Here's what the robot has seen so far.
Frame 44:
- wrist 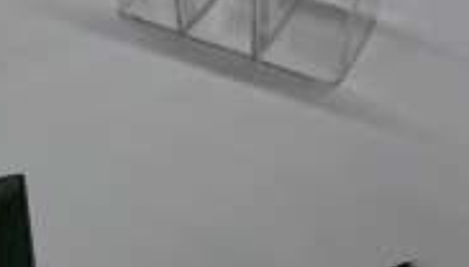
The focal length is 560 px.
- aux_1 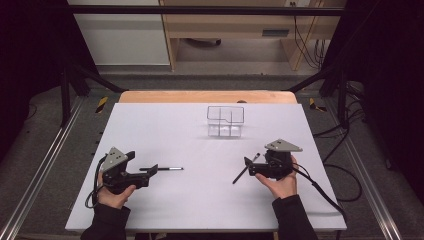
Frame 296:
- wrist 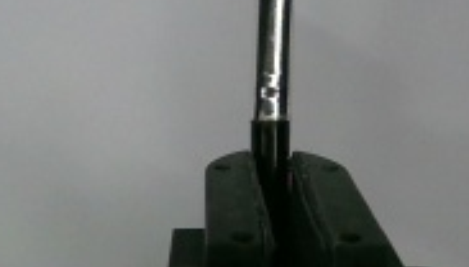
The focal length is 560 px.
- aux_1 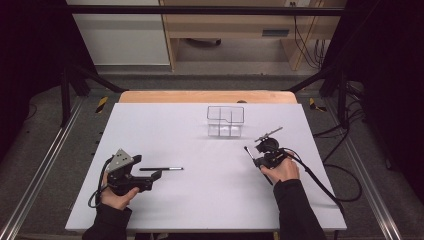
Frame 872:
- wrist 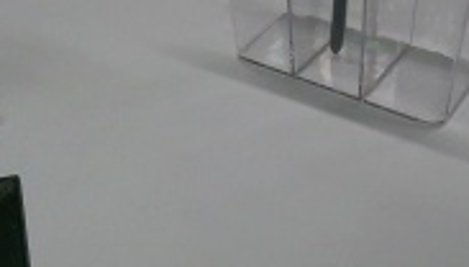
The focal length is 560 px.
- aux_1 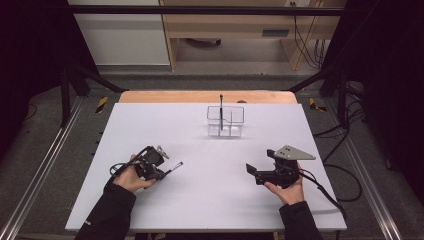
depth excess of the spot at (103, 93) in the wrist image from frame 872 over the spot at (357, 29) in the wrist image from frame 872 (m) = 0.06
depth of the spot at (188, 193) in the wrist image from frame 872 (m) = 0.26
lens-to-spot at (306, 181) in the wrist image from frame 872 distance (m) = 0.26
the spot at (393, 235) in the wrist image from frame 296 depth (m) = 0.14
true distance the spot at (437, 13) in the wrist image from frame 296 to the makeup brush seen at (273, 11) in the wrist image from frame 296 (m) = 0.08
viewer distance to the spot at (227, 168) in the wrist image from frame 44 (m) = 0.23
